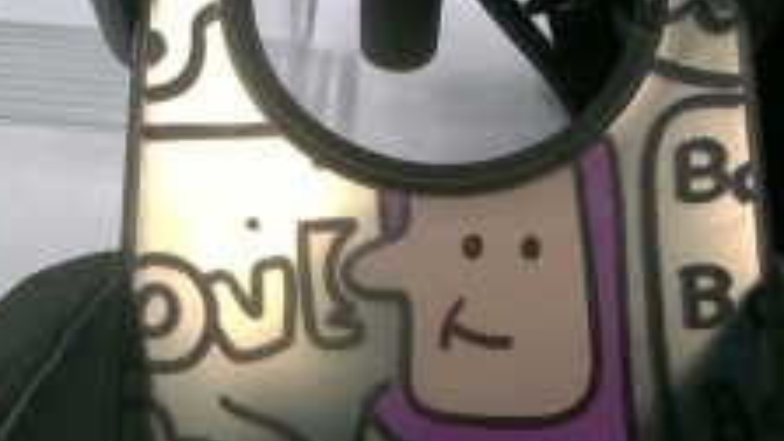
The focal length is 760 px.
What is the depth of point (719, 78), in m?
0.096
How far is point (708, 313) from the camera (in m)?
0.081
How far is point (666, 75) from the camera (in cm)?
9.6
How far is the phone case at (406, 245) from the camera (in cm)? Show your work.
Actual span ≈ 7.0 cm
Edge pixels: (127, 245), (764, 245)
Apparent span = 764 − 127 = 637 px
Distance from the camera = focal length × actual span ÷ apparent span = 760 × 7.0 ÷ 637 = 8.4 cm
